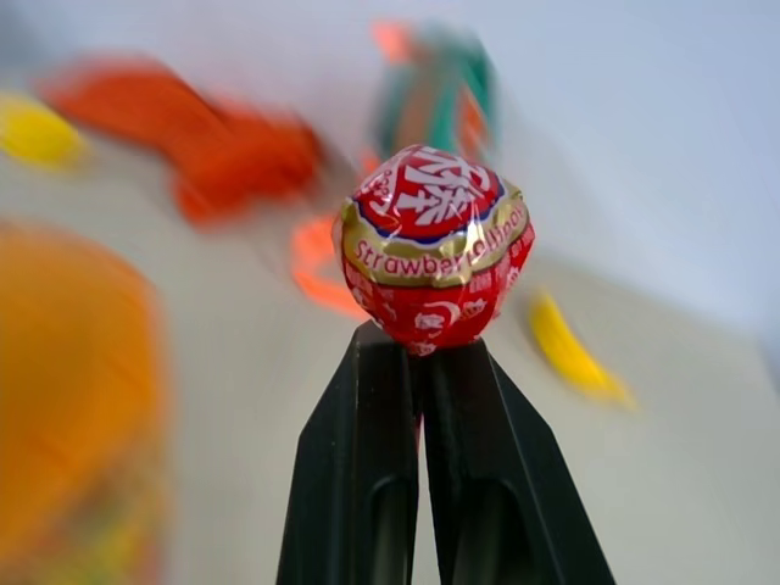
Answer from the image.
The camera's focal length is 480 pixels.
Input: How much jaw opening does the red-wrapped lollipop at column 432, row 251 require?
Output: Around 27 millimetres, I'd say.
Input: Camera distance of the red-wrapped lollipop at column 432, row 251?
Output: Its depth is about 65 millimetres.
